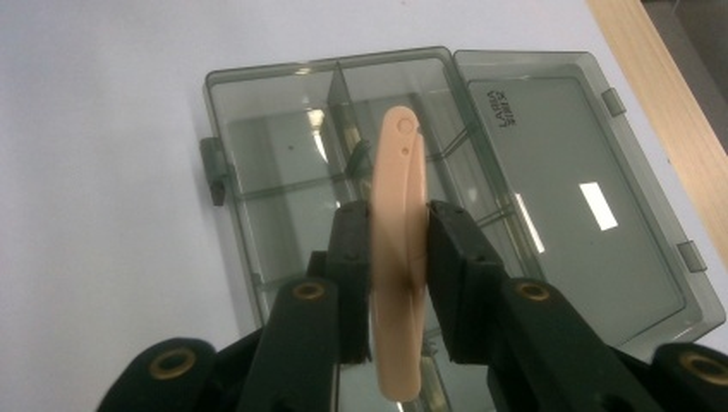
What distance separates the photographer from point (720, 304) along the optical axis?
23.4 centimetres

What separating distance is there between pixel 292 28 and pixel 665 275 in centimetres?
28.9

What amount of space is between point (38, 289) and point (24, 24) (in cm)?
14.3

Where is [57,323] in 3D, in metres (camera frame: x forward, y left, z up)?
(0.164, 0.136, -0.052)

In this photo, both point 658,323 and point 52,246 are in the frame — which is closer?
point 52,246

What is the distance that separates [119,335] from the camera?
0.17 m

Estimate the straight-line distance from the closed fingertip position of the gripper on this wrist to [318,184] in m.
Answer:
0.10

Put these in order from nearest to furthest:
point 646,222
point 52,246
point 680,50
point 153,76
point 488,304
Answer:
point 488,304
point 52,246
point 153,76
point 646,222
point 680,50

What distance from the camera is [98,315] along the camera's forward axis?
16.8 centimetres

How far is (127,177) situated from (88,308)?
6.4 centimetres

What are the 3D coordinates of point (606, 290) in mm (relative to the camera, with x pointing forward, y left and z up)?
(230, -151, -53)

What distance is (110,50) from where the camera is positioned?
0.675ft

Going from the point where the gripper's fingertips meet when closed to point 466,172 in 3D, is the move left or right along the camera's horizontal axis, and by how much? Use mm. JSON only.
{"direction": "right", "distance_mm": 52}

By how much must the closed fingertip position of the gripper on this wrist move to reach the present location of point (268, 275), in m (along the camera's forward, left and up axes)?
(0.077, 0.057, -0.029)

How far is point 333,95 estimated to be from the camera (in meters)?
0.20

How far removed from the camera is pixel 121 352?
0.17 metres

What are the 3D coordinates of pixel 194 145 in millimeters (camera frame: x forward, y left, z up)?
(201, 91, 33)

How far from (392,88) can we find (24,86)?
196 mm

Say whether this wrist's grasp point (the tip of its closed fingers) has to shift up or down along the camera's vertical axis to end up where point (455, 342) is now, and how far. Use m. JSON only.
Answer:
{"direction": "down", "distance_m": 0.021}

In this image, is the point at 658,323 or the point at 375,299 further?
the point at 658,323

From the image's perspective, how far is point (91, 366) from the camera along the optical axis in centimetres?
16.2

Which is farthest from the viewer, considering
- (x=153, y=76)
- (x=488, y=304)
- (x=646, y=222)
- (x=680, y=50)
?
(x=680, y=50)

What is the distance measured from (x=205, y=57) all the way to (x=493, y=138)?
0.18m

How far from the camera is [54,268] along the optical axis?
170 mm

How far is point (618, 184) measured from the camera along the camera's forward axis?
25.6cm

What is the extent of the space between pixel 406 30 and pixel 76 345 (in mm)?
260
